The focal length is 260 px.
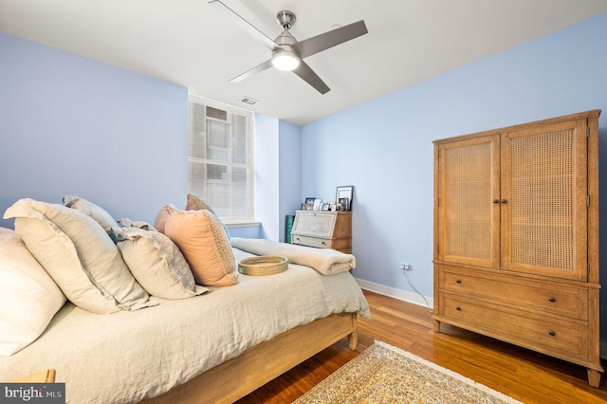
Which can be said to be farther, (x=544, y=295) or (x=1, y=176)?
(x=1, y=176)

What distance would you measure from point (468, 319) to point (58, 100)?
3.97 metres

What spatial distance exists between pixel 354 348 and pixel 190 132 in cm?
319

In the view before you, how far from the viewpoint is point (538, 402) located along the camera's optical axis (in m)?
1.44

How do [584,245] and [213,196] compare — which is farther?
[213,196]

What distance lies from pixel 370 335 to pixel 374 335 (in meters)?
0.03

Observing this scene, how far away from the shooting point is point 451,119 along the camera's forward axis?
269 cm

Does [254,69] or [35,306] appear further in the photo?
[254,69]

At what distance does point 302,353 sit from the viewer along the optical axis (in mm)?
1615

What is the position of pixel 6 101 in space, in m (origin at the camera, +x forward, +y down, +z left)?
(2.12, -0.82, 2.42)

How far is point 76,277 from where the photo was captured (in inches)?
40.2

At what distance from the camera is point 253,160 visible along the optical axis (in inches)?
166

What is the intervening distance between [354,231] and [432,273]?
1.09m

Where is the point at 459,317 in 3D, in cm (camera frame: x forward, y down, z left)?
(211, 94, -127)

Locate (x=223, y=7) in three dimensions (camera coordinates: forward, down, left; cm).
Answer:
(148, -111, 46)

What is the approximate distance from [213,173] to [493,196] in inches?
129

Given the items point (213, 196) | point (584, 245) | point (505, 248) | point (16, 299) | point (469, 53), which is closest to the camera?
point (16, 299)

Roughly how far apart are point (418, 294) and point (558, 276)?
1.35 meters

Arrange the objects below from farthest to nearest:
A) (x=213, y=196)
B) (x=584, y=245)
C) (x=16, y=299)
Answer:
1. (x=213, y=196)
2. (x=584, y=245)
3. (x=16, y=299)

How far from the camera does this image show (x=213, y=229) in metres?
1.35

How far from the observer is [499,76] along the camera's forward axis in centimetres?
239

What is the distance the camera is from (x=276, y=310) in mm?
1416

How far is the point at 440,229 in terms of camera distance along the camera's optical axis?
2238mm
